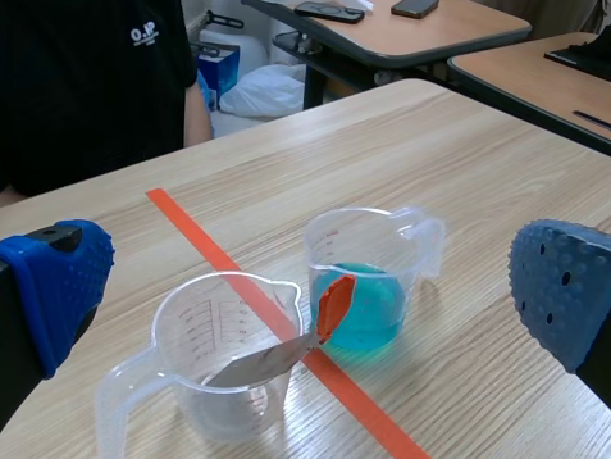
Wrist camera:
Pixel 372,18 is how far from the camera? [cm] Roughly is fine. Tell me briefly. Maybe 115 cm.
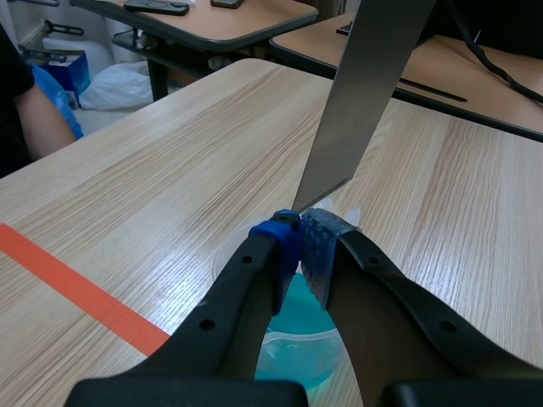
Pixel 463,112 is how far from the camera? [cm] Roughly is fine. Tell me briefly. Maybe 57 cm.
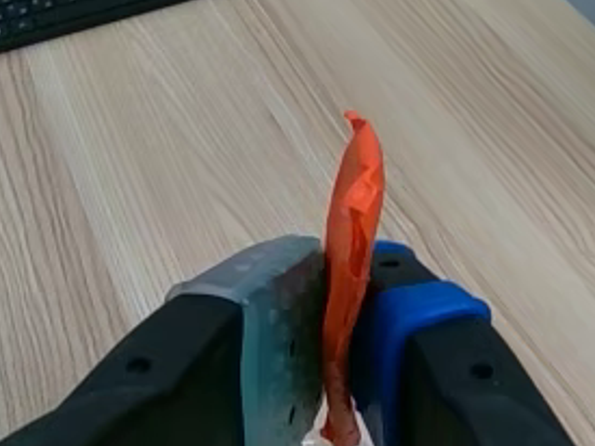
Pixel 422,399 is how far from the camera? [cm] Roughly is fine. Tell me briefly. Maybe 9 cm.
